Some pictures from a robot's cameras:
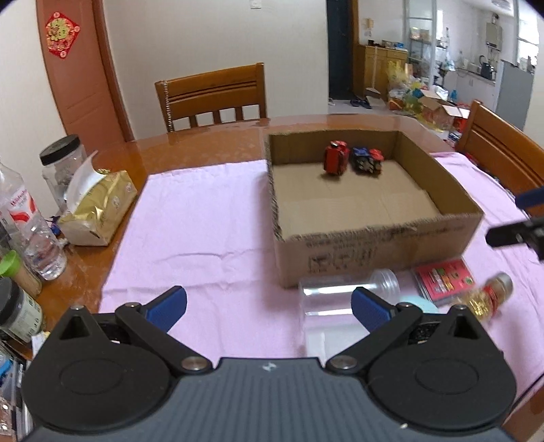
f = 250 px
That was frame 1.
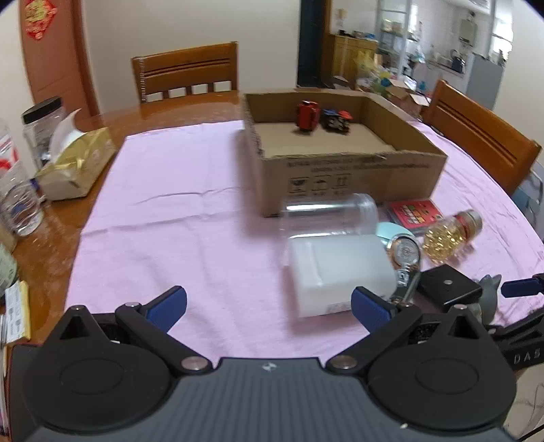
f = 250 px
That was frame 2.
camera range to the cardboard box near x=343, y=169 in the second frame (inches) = 9.8
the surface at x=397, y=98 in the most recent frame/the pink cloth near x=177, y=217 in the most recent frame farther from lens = surface at x=397, y=98 in the most recent frame
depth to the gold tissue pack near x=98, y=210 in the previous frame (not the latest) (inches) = 12.4
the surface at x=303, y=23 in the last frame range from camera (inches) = 115.8
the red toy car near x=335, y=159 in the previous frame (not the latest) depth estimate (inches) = 14.4
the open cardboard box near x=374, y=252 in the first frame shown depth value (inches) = 9.2
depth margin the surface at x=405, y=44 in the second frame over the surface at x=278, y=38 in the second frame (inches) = 43.9
